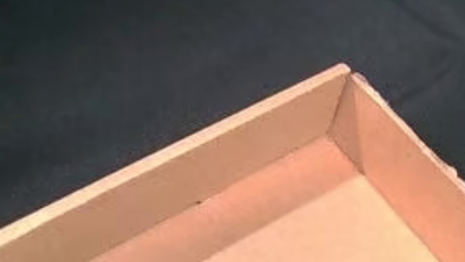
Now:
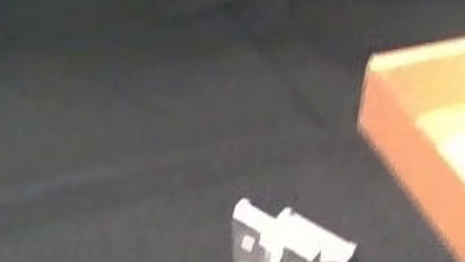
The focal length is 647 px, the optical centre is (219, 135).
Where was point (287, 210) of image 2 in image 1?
out of view
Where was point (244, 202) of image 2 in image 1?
out of view
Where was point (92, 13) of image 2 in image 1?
out of view
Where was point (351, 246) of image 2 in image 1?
out of view
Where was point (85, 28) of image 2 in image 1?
out of view
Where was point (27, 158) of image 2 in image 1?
out of view
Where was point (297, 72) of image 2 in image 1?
out of view
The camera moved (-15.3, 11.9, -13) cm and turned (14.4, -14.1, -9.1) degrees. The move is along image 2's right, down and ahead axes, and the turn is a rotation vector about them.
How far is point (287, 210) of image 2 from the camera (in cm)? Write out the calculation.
Match in image 1: out of view, so can't triangulate
Depth by eye ≈ 28.5 cm
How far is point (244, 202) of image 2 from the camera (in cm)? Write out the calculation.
Match in image 1: out of view, so can't triangulate
Depth by eye ≈ 28.6 cm
